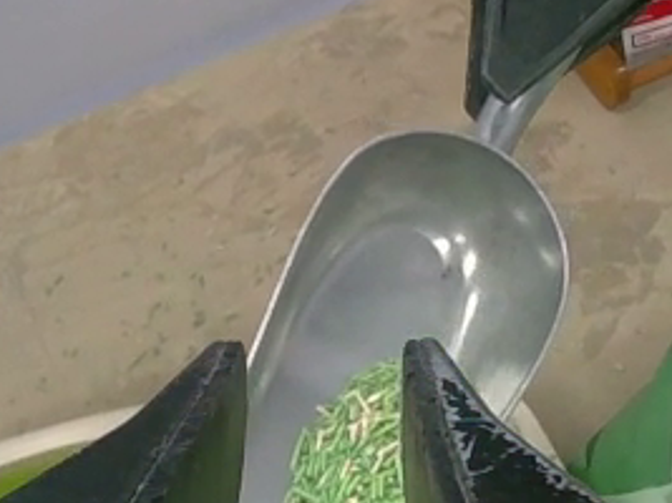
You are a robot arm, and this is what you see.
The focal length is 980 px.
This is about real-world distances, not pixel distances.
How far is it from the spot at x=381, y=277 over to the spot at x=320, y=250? 0.025 meters
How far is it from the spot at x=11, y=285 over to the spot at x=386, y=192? 0.444 meters
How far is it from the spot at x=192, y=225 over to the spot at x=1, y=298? 0.136 meters
